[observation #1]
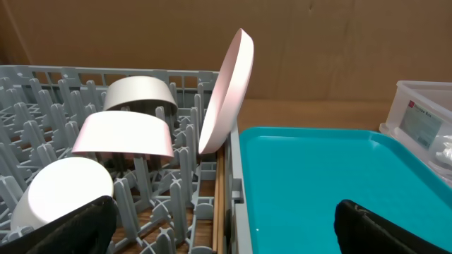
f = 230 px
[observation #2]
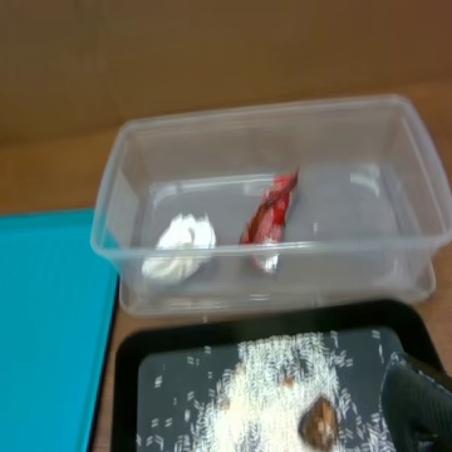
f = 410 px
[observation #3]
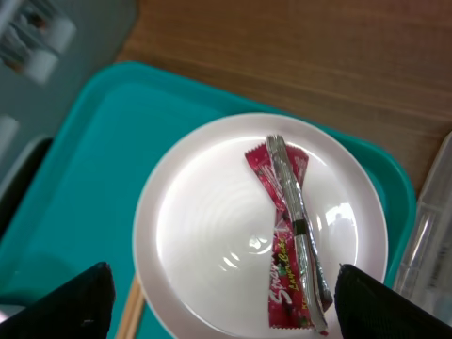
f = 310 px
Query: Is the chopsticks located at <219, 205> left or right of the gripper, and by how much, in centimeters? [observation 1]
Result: 0.7 to the left
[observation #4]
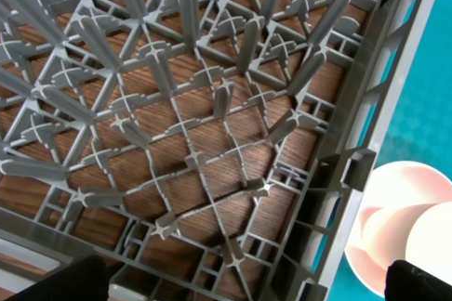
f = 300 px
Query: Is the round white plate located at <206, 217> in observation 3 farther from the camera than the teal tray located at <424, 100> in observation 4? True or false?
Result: False.
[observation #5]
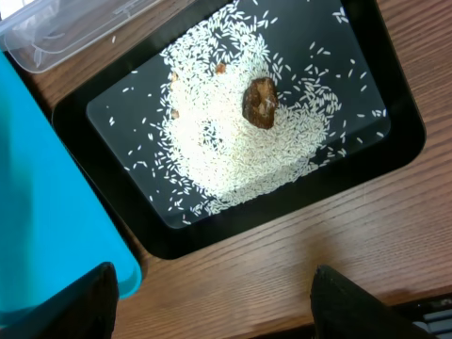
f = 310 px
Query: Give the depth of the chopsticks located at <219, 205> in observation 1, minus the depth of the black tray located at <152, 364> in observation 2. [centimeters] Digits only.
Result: -14.7
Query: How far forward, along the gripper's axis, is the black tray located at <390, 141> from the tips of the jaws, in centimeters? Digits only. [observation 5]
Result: 18.2
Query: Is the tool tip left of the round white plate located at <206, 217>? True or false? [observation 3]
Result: False.
